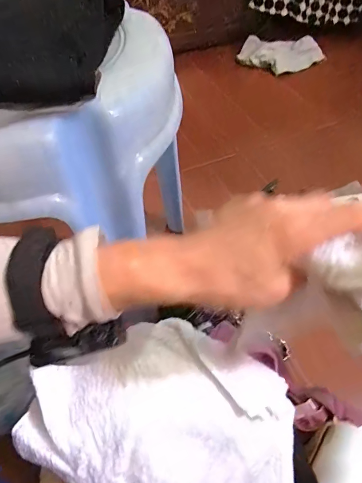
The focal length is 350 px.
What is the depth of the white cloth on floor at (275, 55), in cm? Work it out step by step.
Edge pixels: (236, 56), (325, 57)
Real size ≈ 29.6 cm
Size in the image = √((325 - 236)² + (57 - 56)²) = 89 px
Distance from the camera = focal length · real size / size in the image = 350 · 29.6 / 89 = 116.4 cm
